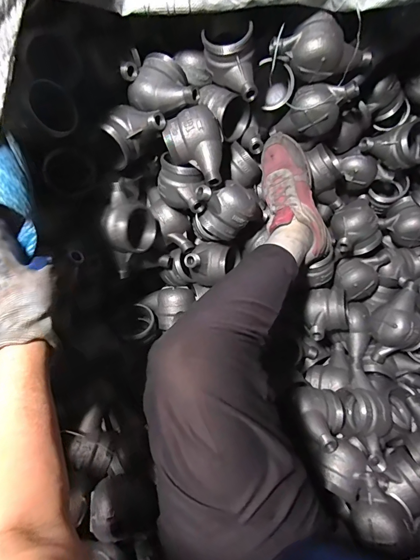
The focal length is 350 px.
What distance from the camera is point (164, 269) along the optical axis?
2.289ft

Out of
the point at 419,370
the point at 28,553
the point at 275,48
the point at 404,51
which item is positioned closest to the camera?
the point at 28,553

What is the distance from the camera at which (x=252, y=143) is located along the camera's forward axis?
615mm

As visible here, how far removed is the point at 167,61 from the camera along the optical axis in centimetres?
54.7

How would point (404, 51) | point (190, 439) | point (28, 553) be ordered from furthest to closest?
1. point (404, 51)
2. point (190, 439)
3. point (28, 553)

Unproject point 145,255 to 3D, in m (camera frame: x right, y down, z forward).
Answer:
(-0.120, -0.045, 0.653)

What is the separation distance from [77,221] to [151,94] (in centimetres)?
23.5

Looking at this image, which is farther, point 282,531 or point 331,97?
point 331,97

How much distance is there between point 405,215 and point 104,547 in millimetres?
773

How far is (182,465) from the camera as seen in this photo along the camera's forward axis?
1.035 feet

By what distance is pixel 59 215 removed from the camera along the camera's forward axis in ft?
1.899

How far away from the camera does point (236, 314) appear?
38.8 cm

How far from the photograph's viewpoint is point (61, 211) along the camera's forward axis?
576 millimetres

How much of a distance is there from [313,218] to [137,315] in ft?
1.297

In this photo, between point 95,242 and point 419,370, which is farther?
point 419,370

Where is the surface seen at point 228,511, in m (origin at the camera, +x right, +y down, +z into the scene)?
(0.017, 0.210, 0.317)

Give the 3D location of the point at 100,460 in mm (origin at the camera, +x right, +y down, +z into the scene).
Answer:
(-180, 295, 572)

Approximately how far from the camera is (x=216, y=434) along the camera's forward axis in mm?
316

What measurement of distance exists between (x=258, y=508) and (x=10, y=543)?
20.5 cm

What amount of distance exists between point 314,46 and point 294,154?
15.3cm

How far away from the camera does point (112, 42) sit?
1.788ft

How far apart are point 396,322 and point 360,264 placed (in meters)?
0.131

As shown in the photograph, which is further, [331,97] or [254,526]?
[331,97]
